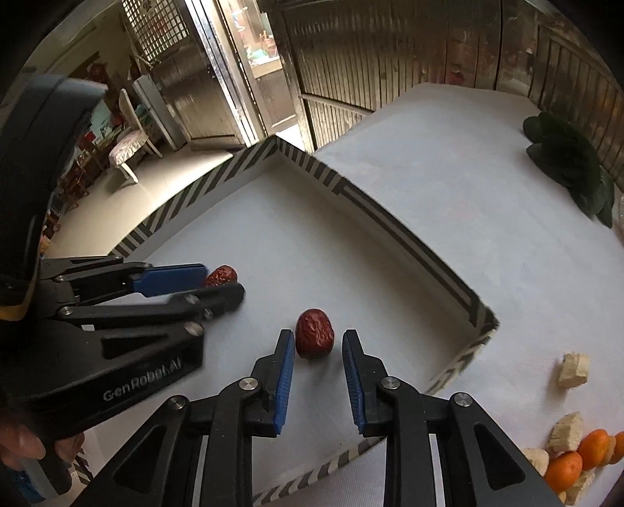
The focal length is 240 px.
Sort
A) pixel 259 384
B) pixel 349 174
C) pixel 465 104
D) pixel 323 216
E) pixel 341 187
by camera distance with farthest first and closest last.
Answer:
1. pixel 465 104
2. pixel 349 174
3. pixel 323 216
4. pixel 341 187
5. pixel 259 384

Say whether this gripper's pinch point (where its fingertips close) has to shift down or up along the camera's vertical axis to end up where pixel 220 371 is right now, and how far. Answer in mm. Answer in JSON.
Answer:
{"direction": "down", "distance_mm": 23}

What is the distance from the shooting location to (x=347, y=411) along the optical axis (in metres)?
0.113

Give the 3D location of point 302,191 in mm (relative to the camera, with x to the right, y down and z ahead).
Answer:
(-9, -69, 187)

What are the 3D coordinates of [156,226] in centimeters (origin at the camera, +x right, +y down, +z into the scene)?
(-14.3, -4.6, 18.0)

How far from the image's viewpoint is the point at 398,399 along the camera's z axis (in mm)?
68

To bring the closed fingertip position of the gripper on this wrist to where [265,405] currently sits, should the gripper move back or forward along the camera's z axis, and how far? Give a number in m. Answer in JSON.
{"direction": "back", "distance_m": 0.058}

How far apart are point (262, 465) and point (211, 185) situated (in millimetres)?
216

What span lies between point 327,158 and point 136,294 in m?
0.222

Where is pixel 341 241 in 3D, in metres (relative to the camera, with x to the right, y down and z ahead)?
(0.019, -0.024, 0.160)

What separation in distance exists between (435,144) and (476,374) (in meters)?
0.218

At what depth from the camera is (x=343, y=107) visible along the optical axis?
2.285 feet

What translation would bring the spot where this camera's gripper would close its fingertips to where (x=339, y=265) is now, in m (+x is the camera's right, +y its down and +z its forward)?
(0.015, -0.044, 0.023)

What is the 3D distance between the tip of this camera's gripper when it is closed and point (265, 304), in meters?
0.043

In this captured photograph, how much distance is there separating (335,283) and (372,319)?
32mm

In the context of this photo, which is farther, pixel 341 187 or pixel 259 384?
pixel 341 187

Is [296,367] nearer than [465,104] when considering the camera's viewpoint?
Yes

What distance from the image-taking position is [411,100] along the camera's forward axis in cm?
26.2

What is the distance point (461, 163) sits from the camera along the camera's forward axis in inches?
7.23

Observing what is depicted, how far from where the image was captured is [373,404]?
0.230 feet

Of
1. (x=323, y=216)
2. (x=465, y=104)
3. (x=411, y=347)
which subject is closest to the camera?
(x=411, y=347)

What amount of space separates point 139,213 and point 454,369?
2264 millimetres

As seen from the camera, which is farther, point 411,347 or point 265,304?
point 265,304

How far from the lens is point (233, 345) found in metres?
0.142

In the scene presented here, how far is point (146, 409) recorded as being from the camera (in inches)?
5.03

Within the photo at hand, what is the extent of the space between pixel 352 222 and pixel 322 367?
9.6cm

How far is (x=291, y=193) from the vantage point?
190 mm
